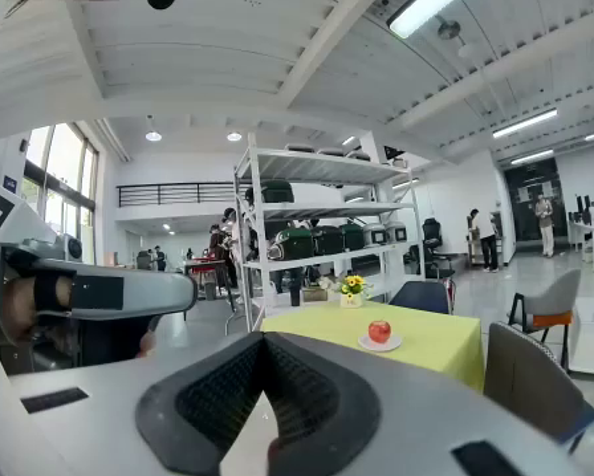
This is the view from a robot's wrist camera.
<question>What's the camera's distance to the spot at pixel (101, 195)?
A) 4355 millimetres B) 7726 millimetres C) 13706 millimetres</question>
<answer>A</answer>
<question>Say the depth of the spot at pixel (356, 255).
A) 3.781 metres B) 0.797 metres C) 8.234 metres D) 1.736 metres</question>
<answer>D</answer>
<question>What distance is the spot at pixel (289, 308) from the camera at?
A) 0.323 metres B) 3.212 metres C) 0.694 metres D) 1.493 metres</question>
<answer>D</answer>
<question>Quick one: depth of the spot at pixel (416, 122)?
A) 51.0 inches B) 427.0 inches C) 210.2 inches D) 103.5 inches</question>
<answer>D</answer>
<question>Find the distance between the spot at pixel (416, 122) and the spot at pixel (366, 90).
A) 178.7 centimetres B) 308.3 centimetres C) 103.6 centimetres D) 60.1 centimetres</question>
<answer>C</answer>
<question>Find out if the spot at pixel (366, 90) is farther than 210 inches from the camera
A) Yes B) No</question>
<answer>B</answer>
